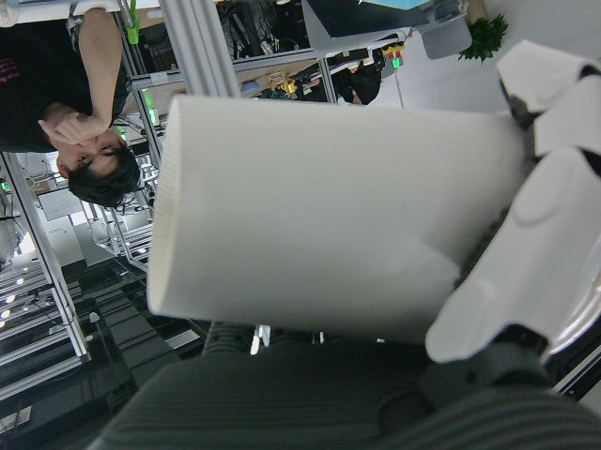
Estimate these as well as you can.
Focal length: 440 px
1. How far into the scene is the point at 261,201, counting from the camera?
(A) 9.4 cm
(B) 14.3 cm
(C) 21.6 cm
(A)
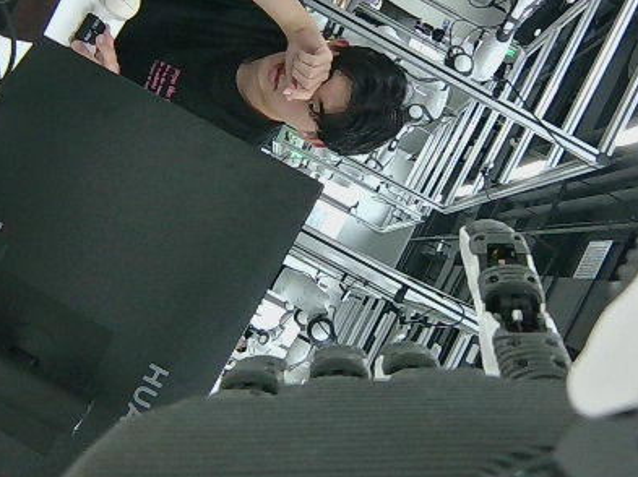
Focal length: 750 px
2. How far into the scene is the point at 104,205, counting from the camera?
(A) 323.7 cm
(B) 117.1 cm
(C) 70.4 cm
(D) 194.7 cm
(C)
